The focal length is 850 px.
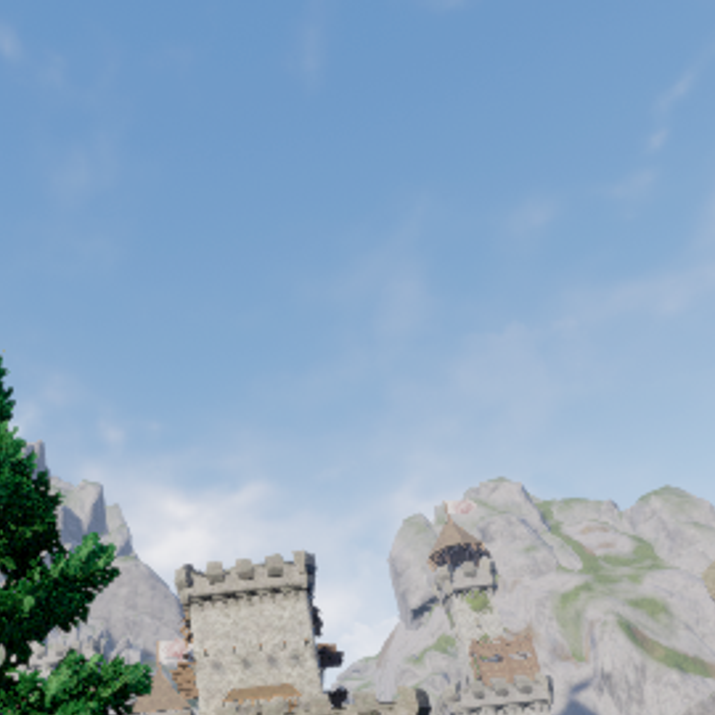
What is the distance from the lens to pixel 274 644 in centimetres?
6599

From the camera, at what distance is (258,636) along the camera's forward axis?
66.2 metres

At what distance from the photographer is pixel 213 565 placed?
68743 mm

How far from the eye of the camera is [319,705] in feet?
171

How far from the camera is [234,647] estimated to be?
64158 millimetres

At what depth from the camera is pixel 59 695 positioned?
640cm

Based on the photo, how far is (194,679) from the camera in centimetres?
6693

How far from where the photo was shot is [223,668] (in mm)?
64305

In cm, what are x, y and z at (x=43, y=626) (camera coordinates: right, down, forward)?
(-310, 267, 769)

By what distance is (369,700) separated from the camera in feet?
173
